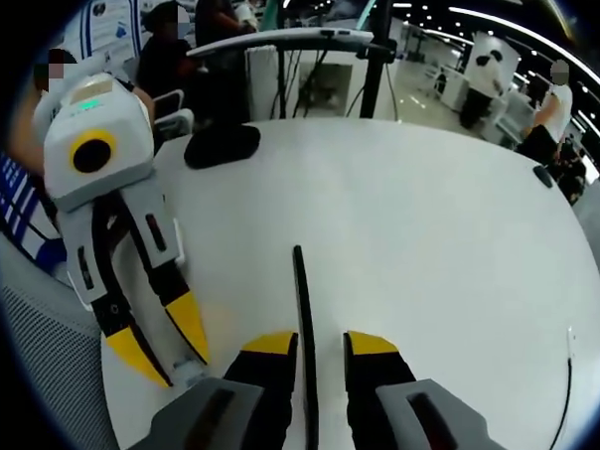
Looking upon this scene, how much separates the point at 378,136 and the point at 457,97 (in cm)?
386.2

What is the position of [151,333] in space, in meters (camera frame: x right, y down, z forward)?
(-0.120, 0.084, 0.120)

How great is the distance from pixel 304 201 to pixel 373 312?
0.382ft

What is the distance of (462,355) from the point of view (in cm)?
10.7

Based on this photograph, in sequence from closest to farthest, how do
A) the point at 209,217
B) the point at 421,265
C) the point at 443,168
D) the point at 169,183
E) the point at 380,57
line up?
1. the point at 421,265
2. the point at 209,217
3. the point at 169,183
4. the point at 443,168
5. the point at 380,57

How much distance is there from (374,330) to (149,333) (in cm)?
17.5

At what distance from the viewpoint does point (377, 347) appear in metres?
0.075

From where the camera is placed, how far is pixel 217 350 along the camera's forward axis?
0.391ft

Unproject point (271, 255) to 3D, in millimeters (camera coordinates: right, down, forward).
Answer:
(-22, 24, 164)

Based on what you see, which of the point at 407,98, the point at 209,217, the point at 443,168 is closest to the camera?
the point at 209,217

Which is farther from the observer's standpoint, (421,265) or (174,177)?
(174,177)

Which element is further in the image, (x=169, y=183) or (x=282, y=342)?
(x=169, y=183)

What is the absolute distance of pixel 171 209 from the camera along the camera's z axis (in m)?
0.194

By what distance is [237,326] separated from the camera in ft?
0.430

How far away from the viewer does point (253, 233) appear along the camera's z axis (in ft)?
0.579

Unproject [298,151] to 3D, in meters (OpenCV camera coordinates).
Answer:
(-0.002, -0.090, 0.246)

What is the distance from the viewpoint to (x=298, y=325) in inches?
5.23

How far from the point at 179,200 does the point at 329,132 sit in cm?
21.5

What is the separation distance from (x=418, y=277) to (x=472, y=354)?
0.300ft

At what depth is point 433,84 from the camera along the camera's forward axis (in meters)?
2.885

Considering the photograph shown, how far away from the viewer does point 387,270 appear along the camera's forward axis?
6.17 inches

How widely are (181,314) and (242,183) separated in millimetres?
146

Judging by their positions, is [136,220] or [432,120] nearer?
[136,220]
